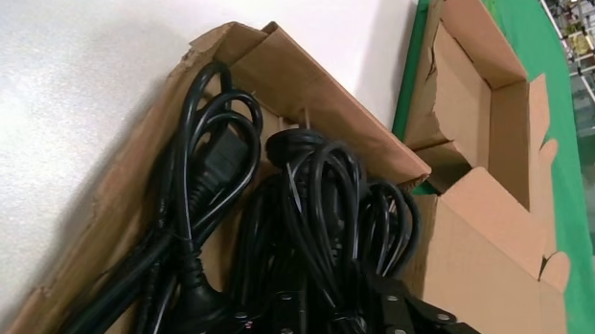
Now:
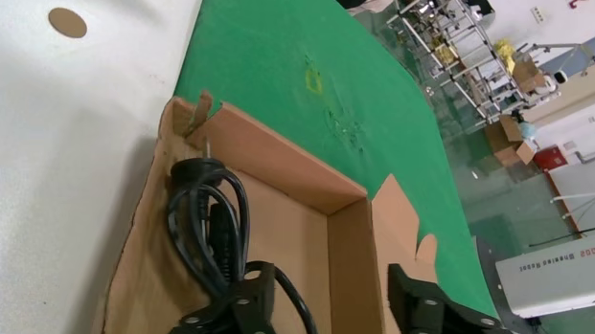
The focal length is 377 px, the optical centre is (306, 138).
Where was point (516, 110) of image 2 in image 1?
out of view
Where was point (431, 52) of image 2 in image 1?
[563, 38]
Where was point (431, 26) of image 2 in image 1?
[570, 11]
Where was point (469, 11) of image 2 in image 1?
out of view
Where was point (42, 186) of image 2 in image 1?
[381, 5]
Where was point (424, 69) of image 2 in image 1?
hidden
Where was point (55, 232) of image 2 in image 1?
[386, 27]
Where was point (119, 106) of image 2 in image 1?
out of view
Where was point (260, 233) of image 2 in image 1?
[459, 77]
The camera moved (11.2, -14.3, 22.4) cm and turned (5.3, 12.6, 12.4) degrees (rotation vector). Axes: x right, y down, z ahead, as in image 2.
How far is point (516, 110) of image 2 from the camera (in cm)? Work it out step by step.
Match in image 1: out of view, so can't triangulate
Estimated depth ≈ 511.0 cm
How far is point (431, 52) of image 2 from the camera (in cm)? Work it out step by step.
Match in image 1: (563, 38)
Lens distortion: small
Corrected for the turn = (563, 38) rotated by (-5.3, -12.6, -12.4) degrees = (433, 45)
Shift in y = 45 - 52 = -7 px, too small to triangulate
Estimated depth ≈ 452.0 cm
